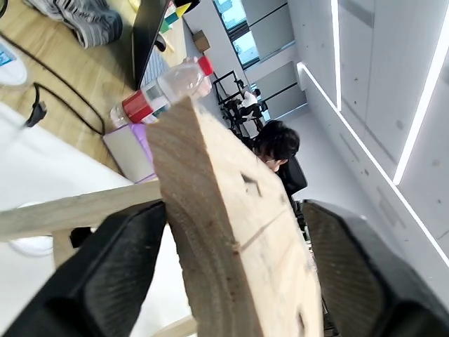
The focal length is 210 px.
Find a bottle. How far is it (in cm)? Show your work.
Location: (178, 83)
Edge pixels: (115, 126), (209, 63)
Size in pixels = √((209 - 115)² + (126 - 63)²) = 113 px
Physical size ≈ 22.2 cm
Depth = focal length × physical size / size in pixels = 210 × 22.2 / 113 = 41.3 cm
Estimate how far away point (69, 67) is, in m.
0.37
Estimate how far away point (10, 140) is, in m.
0.24
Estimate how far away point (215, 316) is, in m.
0.08
